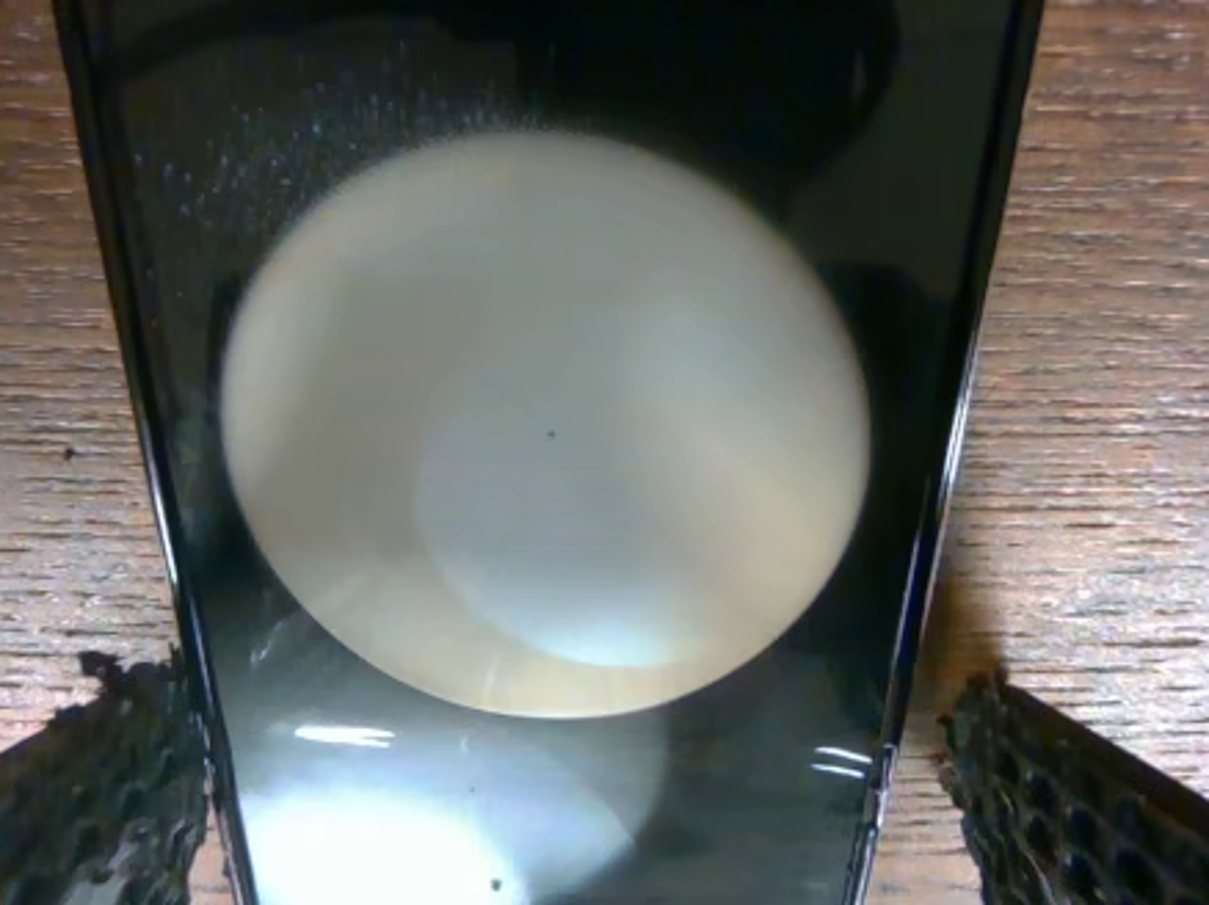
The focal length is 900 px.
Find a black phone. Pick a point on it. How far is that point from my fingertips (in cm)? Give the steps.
Where the fingertips would meet: pixel (594, 727), depth ≈ 9.5 cm
Black phone: pixel (788, 48), depth ≈ 6.9 cm
Ahead = object depth − fingertip depth = 6.9 − 9.5 = -2.6 cm
Right of the fingertips ≈ 1.5 cm
Down from the fingertips ≈ -6.2 cm
Total distance = √(ahead² + right² + down²) = √((-2.6)² + 1.5² + (-6.2)²) = 6.9 cm
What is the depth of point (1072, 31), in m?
0.072
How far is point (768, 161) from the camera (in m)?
0.072
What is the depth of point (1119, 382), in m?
0.082
